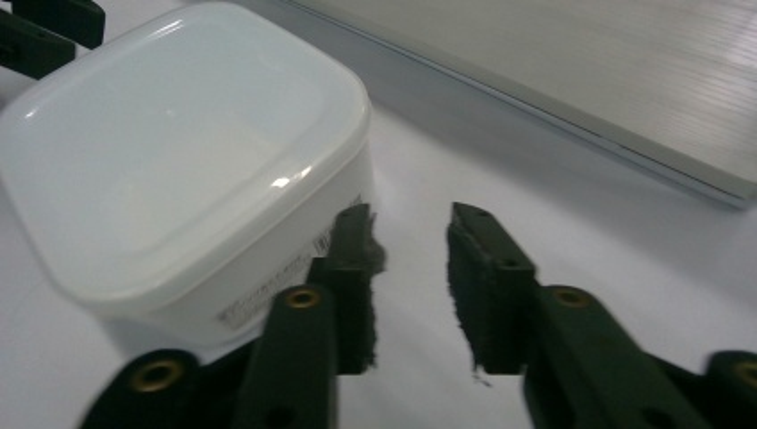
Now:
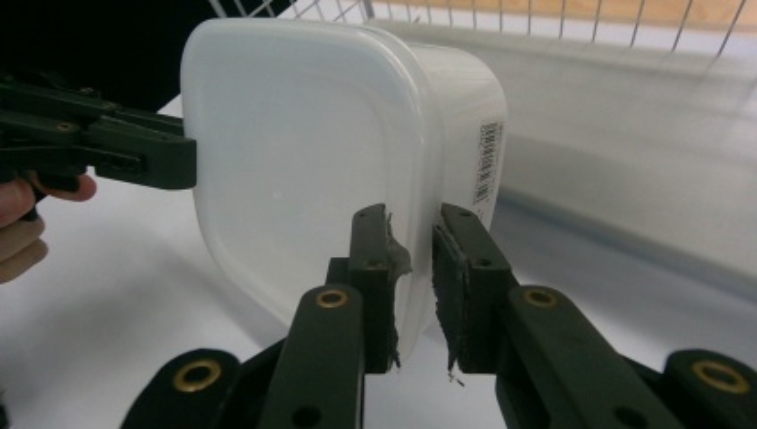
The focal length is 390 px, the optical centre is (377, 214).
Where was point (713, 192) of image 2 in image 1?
[651, 76]
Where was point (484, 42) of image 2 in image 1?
out of view
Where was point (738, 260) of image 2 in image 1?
[660, 135]
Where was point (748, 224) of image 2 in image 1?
[677, 106]
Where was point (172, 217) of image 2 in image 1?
hidden
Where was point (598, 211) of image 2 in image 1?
[536, 82]
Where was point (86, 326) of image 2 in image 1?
out of view
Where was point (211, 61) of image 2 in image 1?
out of view
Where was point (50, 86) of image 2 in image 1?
moved
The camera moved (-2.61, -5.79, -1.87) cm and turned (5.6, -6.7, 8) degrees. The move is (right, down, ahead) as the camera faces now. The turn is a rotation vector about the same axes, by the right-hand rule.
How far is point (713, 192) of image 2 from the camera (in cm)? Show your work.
Same point in image 1: (651, 76)
Lens distortion: small
Without the rotation = (651, 76) rotated by (-5.6, 6.7, -8) degrees = (692, 66)
Disparity in y = 66 - 192 = -126 px
Pixels from centre = 66 - 214 = -148 px
Depth = (focal length * move down - pixels from centre * move ahead) / disparity = (390 * (-5.79) - (-148) * (-1.87)) / (-126) = (-2258.1 - 276.76) / (-126) = -2534.86 / (-126) = 20.1 cm
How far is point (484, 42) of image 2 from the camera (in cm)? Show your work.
Same point in image 1: out of view, so can't triangulate
Depth by eye ≈ 33.5 cm
